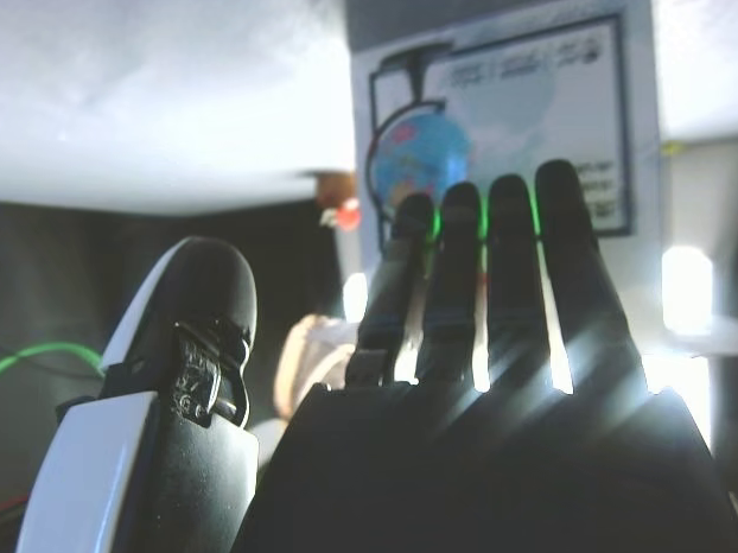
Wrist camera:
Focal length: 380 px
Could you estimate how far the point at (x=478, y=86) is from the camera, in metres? 0.184
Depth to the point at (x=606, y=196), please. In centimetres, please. 16.4
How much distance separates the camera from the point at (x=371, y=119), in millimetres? 207
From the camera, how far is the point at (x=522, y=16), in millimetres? 175
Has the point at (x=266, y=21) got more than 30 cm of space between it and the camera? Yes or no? No
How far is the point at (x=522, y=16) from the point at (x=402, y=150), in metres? 0.080
